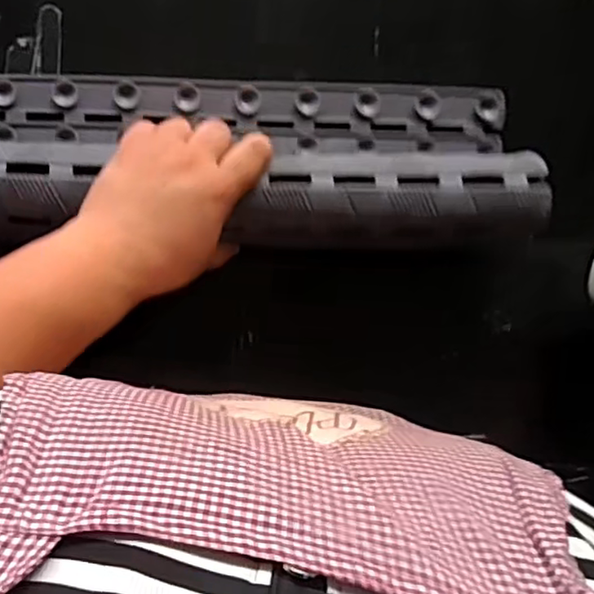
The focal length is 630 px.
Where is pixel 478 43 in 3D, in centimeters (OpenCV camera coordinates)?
(13.4, -19.2, 55.4)

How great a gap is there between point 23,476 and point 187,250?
213 millimetres

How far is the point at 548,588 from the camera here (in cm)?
23.7

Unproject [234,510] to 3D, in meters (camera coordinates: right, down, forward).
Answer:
(-0.024, 0.079, 0.219)

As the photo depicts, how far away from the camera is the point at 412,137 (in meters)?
0.53

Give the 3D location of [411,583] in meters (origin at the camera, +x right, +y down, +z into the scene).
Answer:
(0.038, 0.100, 0.214)

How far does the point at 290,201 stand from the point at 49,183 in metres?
0.16

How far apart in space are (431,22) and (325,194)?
205 mm

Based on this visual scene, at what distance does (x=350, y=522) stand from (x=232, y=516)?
4.5 centimetres

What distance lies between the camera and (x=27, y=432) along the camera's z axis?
22.8cm

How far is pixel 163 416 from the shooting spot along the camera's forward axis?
10.10 inches

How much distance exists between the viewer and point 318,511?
0.759 ft

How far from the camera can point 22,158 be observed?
407 mm

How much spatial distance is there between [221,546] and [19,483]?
0.08 meters

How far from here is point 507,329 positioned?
544 millimetres

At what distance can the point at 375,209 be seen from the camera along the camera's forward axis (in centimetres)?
45.2

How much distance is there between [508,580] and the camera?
23.3 cm
